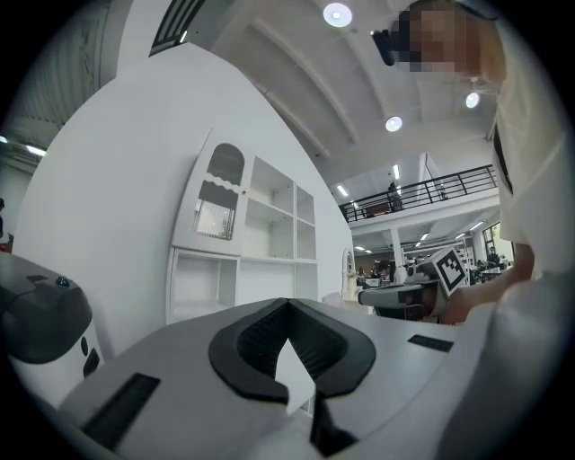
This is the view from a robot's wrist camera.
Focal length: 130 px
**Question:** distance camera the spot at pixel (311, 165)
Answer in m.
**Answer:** Estimated at 2.031 metres.

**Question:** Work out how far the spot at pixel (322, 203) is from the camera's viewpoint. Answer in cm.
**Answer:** 202.3 centimetres, roughly.

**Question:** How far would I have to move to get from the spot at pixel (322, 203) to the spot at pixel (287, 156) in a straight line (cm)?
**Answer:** Straight line: 88.1 centimetres.

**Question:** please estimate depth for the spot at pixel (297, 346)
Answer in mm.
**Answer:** It's roughly 85 millimetres from the lens.

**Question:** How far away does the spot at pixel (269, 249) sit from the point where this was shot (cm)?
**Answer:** The camera is 105.9 centimetres from the spot at pixel (269, 249).

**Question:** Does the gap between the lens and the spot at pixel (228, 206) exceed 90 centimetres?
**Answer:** No

